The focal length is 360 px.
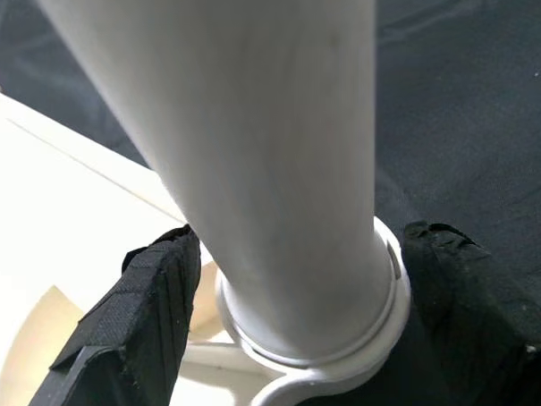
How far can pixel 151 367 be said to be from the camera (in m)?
0.068

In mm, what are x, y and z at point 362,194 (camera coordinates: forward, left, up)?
(68, -17, 2)

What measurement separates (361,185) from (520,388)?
0.142ft

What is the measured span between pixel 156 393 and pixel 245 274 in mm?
28

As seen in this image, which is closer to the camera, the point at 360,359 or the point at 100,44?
the point at 100,44

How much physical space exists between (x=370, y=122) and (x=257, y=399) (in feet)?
0.264

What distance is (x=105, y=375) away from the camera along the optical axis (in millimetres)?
59

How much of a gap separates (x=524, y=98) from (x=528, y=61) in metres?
0.027

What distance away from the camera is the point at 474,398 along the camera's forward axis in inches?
2.73

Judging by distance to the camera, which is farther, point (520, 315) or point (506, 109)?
point (506, 109)

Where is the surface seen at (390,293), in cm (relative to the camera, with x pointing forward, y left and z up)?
(9.5, -3.2, -2.4)

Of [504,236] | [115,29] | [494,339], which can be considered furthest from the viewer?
[504,236]

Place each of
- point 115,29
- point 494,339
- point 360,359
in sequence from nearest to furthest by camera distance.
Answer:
point 115,29, point 494,339, point 360,359

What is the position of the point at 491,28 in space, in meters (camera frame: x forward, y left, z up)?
(0.189, -0.117, 0.093)

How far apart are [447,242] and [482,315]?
20 millimetres

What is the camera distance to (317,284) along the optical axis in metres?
0.075

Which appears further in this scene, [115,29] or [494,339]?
[494,339]

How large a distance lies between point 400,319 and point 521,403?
0.108 ft

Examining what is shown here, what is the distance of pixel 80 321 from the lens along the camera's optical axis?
66 millimetres

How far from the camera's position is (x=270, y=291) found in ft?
0.248

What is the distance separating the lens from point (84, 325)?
64mm

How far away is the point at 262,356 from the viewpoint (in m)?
0.096

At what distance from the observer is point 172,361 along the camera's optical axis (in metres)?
0.078
